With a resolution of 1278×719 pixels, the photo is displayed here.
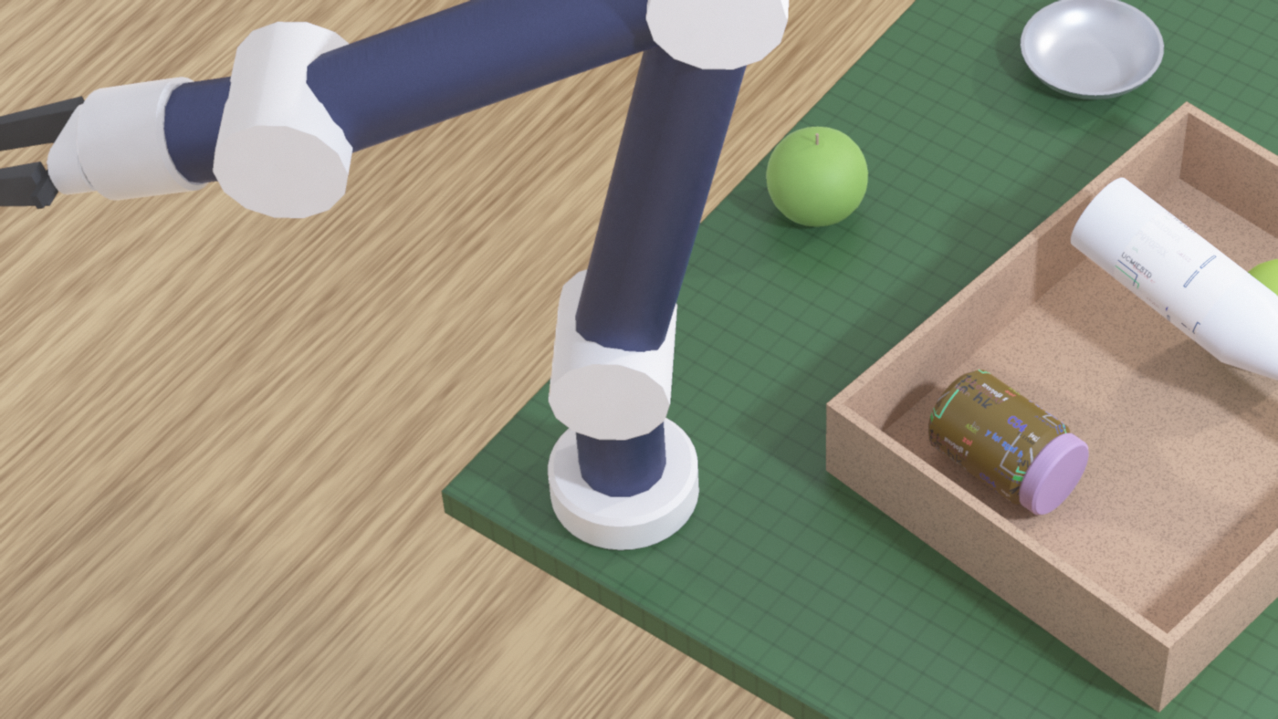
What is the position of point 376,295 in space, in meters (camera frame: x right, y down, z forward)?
(-0.281, -0.069, 3.159)

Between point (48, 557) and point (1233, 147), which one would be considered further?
point (48, 557)

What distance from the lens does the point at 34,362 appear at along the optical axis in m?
3.119

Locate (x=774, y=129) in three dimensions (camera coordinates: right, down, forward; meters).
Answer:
(0.151, -0.257, 3.291)

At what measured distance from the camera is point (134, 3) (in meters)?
3.473

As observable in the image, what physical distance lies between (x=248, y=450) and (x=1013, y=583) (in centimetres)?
122.0

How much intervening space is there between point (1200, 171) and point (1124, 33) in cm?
17.3

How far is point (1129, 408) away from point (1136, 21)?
1.269 ft

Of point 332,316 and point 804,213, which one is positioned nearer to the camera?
point 804,213

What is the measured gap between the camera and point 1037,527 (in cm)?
205.9

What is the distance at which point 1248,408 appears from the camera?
6.953ft

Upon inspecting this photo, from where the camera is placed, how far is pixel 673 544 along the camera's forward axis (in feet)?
6.786

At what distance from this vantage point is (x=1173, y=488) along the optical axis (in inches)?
81.73

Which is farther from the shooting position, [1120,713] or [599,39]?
[1120,713]

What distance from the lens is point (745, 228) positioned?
2.259m

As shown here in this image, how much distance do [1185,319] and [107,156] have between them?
0.762 metres

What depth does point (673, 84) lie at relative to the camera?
1744mm
